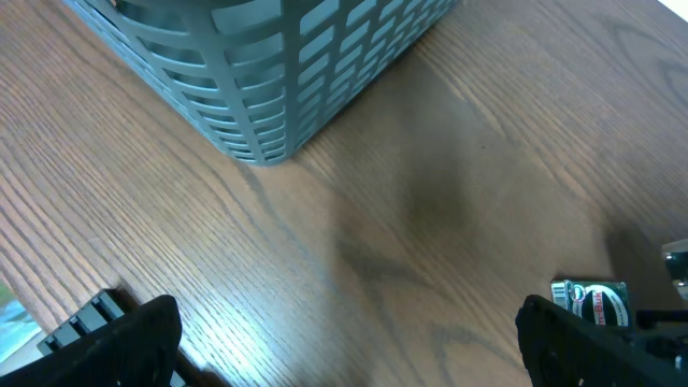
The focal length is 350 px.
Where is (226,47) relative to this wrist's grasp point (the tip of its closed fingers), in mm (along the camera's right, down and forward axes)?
(-49, -94, 47)

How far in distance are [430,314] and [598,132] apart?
0.298m

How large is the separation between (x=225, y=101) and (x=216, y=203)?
0.566 ft

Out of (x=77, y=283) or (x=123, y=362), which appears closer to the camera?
(x=123, y=362)

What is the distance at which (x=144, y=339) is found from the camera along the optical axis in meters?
0.082

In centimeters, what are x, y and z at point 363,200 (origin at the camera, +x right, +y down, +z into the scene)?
(1.6, 0.6, 35.5)

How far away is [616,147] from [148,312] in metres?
0.493

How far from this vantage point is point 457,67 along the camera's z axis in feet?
1.353

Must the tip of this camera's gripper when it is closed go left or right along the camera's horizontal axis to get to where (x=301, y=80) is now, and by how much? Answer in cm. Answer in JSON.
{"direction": "left", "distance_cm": 2.6}

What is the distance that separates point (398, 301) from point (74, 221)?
309mm

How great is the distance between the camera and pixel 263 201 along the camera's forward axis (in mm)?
343

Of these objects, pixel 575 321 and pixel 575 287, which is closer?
pixel 575 321

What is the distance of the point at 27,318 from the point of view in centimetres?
29.2

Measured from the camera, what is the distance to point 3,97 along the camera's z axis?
342 millimetres

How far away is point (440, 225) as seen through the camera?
0.356 m

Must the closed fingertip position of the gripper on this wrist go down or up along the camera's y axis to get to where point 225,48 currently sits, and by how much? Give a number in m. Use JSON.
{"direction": "up", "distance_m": 0.094}

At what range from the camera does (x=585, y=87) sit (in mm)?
425

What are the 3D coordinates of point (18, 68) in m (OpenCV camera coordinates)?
(-0.334, -0.128, 0.352)

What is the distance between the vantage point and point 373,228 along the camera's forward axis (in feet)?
1.140

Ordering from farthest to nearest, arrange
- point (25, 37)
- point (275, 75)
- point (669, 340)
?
point (25, 37) → point (669, 340) → point (275, 75)

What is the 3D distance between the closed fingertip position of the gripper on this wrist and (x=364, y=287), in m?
0.243

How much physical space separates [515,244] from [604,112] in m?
0.213

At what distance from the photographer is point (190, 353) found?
0.299 m

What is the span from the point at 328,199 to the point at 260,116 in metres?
0.145

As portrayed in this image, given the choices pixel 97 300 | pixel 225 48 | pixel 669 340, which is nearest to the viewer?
pixel 225 48

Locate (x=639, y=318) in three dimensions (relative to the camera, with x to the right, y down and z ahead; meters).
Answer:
(0.278, 0.119, 0.329)

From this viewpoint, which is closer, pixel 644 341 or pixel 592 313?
pixel 644 341
